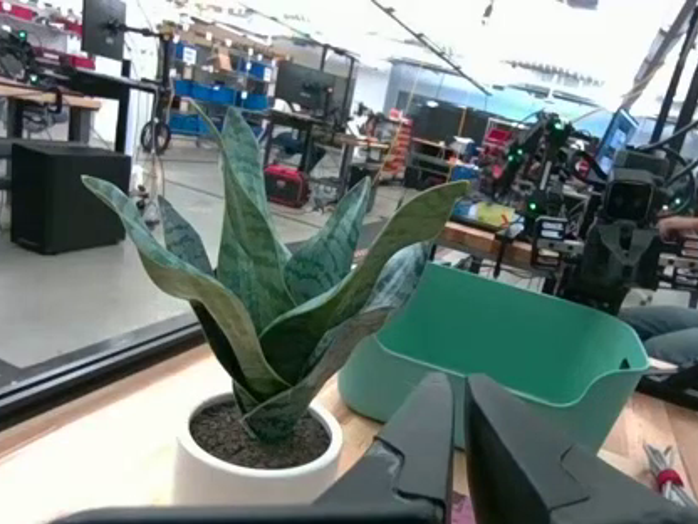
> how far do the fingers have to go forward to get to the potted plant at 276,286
18.1 cm along the approach axis.
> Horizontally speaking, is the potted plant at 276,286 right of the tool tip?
no
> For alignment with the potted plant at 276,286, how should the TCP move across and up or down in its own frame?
Go 8.9 cm left and 3.4 cm down.
